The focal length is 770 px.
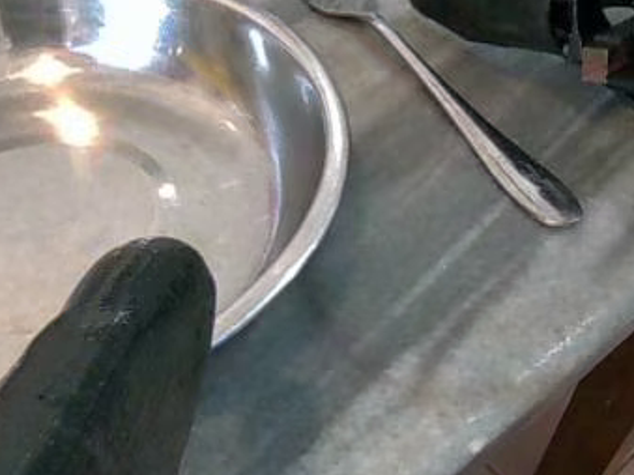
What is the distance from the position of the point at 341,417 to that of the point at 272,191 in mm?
67

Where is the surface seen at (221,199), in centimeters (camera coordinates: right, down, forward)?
(-2.5, -1.0, 21.0)

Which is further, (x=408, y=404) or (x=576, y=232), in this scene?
(x=576, y=232)

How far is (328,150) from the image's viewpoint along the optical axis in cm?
19.0

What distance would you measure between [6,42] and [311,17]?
0.10 meters

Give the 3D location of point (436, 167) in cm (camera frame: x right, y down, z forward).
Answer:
(3.5, -2.1, 22.2)

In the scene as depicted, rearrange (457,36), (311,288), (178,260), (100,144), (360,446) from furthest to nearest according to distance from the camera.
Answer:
(457,36), (100,144), (311,288), (360,446), (178,260)

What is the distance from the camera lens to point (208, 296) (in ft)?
0.34

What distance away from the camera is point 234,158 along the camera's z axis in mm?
217

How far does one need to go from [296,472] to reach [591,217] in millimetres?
110

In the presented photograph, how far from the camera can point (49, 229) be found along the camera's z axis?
8.18 inches

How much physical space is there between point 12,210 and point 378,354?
4.19 inches

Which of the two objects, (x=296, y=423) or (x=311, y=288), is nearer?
(x=296, y=423)

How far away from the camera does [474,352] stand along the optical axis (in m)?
0.18

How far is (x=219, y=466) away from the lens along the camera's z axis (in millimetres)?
162

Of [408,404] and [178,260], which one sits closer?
[178,260]

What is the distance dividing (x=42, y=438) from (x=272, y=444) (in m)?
0.11

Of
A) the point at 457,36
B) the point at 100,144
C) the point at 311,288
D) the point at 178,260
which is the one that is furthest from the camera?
the point at 457,36

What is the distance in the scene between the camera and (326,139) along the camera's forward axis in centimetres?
19.4

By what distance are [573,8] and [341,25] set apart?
0.282ft

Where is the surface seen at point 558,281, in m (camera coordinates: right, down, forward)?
(0.064, 0.012, 0.195)

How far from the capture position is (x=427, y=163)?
0.731ft

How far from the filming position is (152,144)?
225mm
